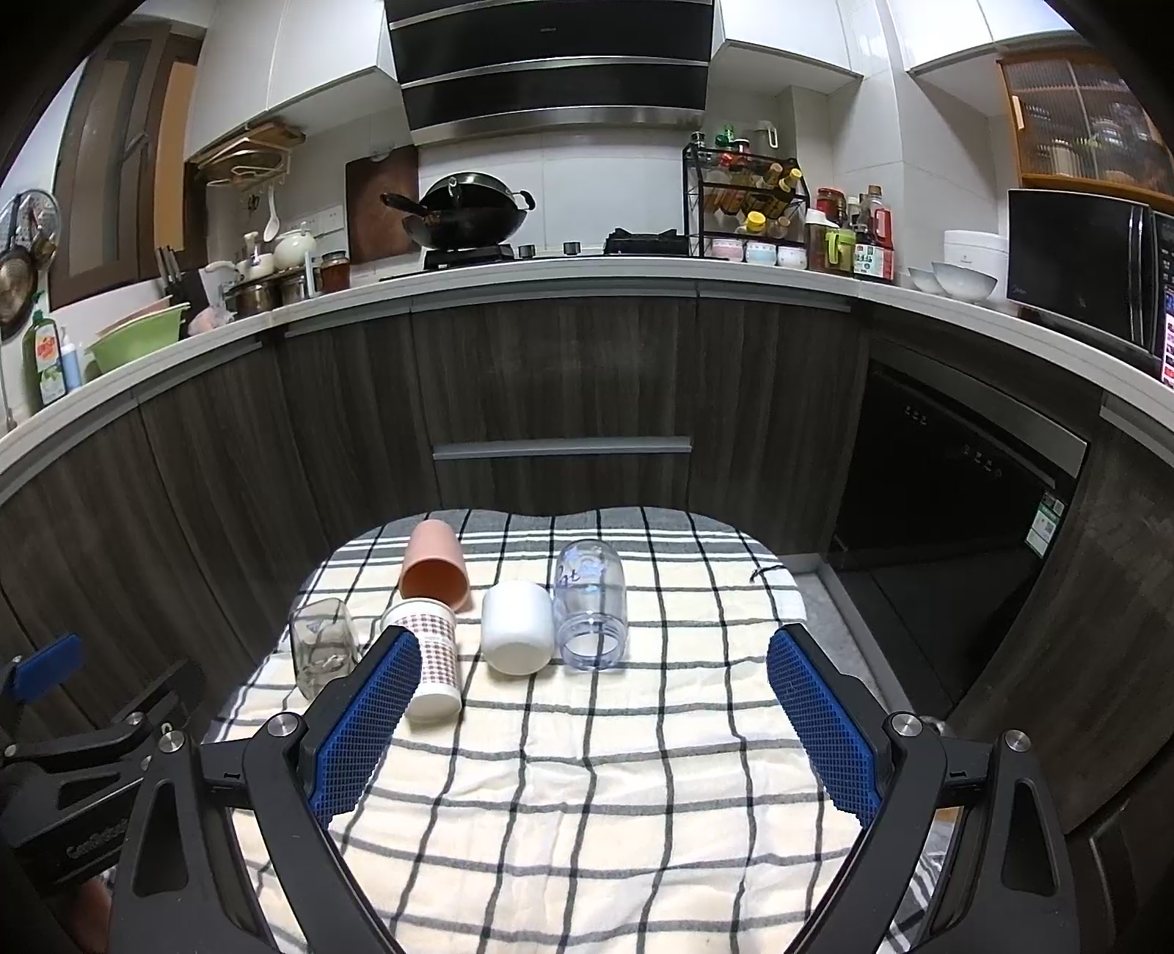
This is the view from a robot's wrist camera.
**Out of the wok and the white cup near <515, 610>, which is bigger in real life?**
wok

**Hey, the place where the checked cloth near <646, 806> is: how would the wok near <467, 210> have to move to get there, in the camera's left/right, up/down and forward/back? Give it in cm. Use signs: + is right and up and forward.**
(33, -89, -58)

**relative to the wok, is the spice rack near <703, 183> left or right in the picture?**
right

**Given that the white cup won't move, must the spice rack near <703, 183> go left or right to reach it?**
left

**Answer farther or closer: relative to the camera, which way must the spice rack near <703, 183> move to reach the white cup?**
closer

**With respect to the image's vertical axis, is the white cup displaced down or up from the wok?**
down

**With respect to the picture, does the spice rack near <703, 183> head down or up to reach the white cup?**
down

